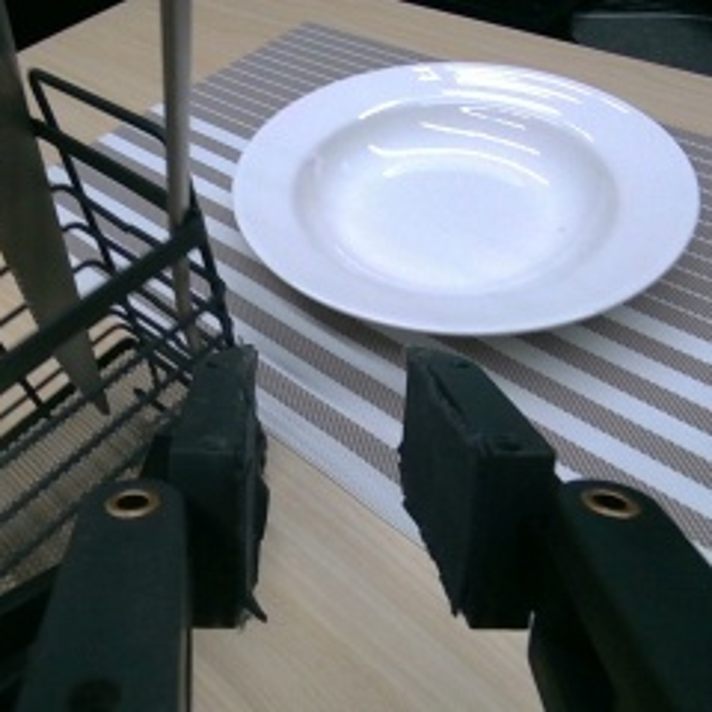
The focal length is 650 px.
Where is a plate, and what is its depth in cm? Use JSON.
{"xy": [464, 191], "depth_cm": 33.8}
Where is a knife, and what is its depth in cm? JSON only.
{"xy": [25, 191], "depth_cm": 19.0}
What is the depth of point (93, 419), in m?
0.272
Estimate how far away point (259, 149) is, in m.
0.337
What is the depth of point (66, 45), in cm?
52.9
